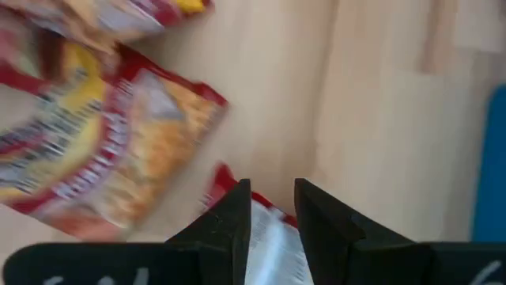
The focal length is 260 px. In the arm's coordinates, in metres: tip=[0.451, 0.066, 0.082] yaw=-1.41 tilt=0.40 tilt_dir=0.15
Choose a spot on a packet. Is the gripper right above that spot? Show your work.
Packet: pixel (123, 123)
Where the gripper would land: (265, 173)
Offset right in the picture ~ -0.088 m
Offset up in the picture ~ 0.032 m
Picture right, in the arm's axes = (cos(yaw), sin(yaw)) = (cos(-1.41), sin(-1.41)) = (0.160, -0.987)
Picture up, in the arm's axes = (-sin(yaw), cos(yaw)) = (0.987, 0.160)
Move = offset right * picture right + offset up * picture up = -0.088 * (0.160, -0.987) + 0.032 * (0.987, 0.160) = (0.018, 0.092) m
Target = tip + move = (0.451, 0.066) + (0.018, 0.092) = (0.469, 0.158) m
Distance to move = sqrt(0.018**2 + 0.092**2) = 0.094 m
Lined up (within 0.02 m)? 0.094 >= 0.02, so no
